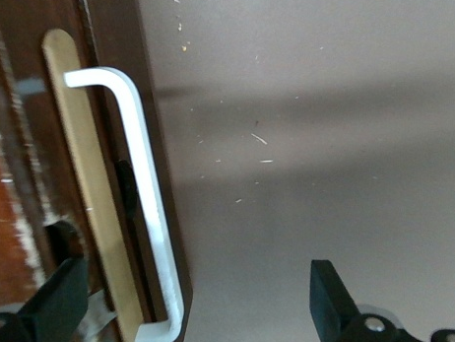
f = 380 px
**How far should you strafe to line up with the white U-shaped bar handle @ <144, 206>? Tell me briefly.**
30 mm left, more or less.

**How far ahead of the fingertips is the white U-shaped bar handle @ <144, 206>, measured along the gripper's pointing direction? Tell me briefly.**
Estimated 39 mm.

**In its own camera frame, must the tool tip rise or drop to point straight at the white U-shaped bar handle @ <144, 206>? Tell me briefly.**
That's a move up.

